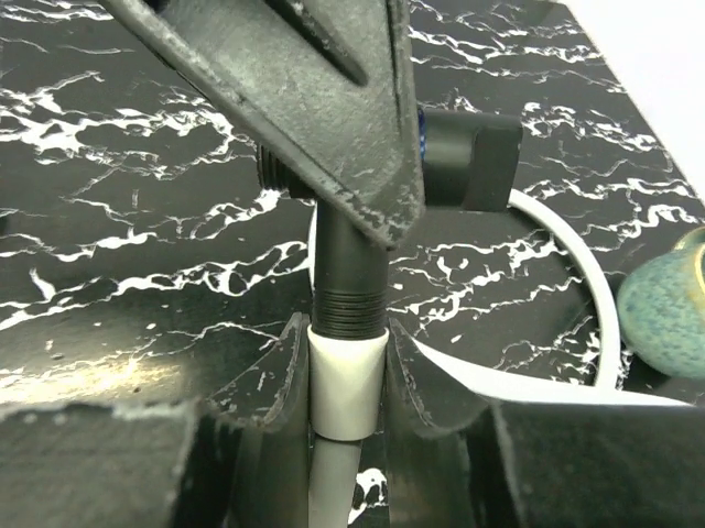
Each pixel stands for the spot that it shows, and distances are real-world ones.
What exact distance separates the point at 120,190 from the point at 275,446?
289mm

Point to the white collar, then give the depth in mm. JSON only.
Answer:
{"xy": [348, 396], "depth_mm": 118}

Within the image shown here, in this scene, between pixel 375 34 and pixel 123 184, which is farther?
pixel 123 184

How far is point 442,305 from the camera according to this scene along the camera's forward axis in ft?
1.117

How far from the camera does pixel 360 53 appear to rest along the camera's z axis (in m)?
0.089

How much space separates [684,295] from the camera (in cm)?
32.1

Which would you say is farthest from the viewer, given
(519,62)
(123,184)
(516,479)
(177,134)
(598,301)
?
(519,62)

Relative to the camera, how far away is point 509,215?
1.342 ft

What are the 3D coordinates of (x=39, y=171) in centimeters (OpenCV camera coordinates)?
(-21.6, -6.7, 29.0)

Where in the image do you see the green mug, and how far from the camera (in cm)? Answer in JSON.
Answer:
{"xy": [666, 314], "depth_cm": 33.1}

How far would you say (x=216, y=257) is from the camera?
301 mm

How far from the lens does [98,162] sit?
306 mm

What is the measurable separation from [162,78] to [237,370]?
0.835ft

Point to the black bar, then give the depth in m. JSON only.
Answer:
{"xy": [351, 275], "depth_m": 0.110}

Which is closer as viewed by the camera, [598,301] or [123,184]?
[123,184]

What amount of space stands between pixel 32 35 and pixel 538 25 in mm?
594

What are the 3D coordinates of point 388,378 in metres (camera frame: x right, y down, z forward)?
(0.008, 0.029, 0.113)

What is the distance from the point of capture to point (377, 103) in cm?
9.1

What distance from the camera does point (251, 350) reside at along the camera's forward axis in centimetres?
28.0

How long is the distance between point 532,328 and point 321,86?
32.1cm
